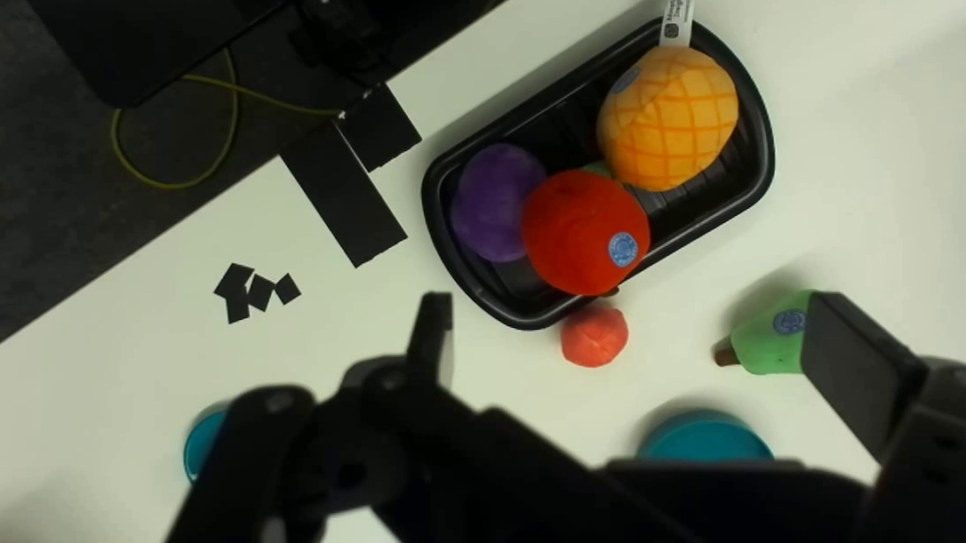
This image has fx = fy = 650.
The real-world width of the red plush @ [585, 224] is close to 7.6 centimeters.
Measured in 3D, the distance from the purple plush @ [501, 175] to the red plush @ [585, 224] is 7.9 centimeters.
